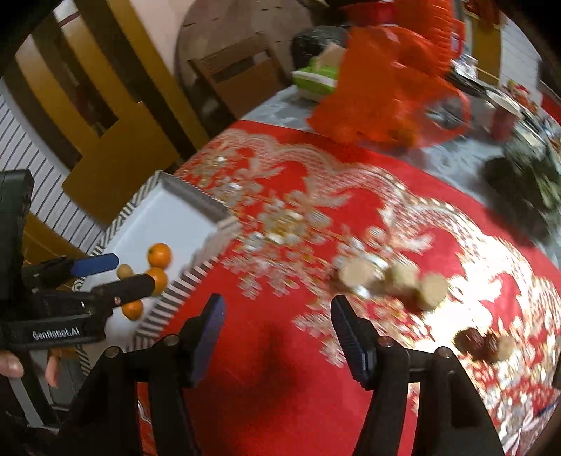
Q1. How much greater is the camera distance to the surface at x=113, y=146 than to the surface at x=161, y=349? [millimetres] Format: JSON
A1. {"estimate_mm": 424}

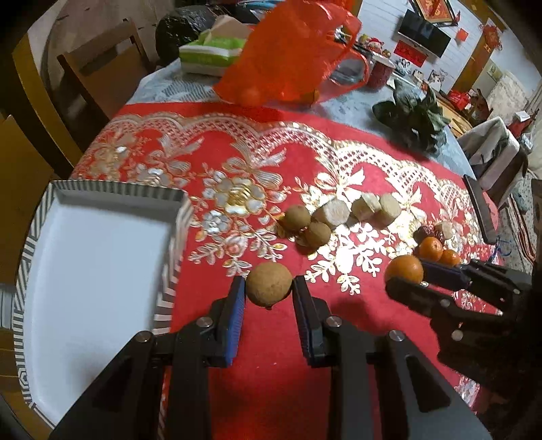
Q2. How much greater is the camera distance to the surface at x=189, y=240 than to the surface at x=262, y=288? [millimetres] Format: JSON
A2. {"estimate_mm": 80}

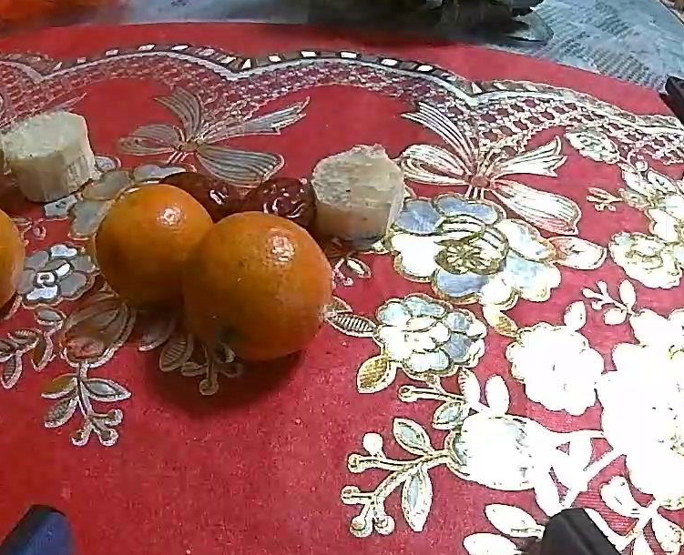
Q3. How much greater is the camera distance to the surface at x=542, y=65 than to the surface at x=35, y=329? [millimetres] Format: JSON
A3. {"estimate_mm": 138}

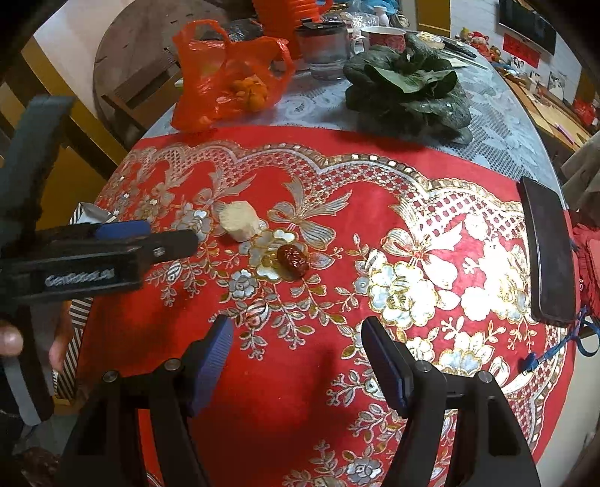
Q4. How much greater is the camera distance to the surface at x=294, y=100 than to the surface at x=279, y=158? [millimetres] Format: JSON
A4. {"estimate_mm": 64}

